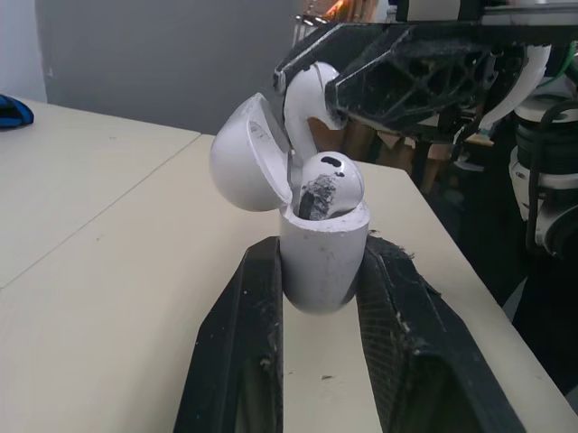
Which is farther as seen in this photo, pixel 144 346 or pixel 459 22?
pixel 144 346

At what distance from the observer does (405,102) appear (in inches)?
3.88

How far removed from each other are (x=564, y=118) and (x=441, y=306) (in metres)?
0.23

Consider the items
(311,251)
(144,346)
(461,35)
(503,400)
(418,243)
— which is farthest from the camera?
(418,243)

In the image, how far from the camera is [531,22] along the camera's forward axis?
0.366ft

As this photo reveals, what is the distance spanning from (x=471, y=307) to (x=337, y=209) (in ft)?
0.94

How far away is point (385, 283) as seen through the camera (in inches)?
2.72

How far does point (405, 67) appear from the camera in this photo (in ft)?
0.29

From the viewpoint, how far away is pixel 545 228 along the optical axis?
0.27 metres

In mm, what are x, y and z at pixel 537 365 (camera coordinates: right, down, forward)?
(182, 110, 258)

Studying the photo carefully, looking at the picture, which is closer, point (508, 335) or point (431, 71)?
point (431, 71)

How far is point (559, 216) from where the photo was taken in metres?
0.26

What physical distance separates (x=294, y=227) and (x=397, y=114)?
0.05 meters

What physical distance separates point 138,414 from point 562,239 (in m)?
0.30

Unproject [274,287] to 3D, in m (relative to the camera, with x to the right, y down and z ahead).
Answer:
(-0.003, 0.014, 0.069)

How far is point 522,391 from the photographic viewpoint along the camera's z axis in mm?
235

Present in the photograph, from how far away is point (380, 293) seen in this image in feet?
0.23

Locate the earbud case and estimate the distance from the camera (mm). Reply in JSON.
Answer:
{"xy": [325, 271], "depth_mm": 77}

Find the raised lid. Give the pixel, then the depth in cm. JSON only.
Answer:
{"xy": [246, 158], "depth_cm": 7.5}
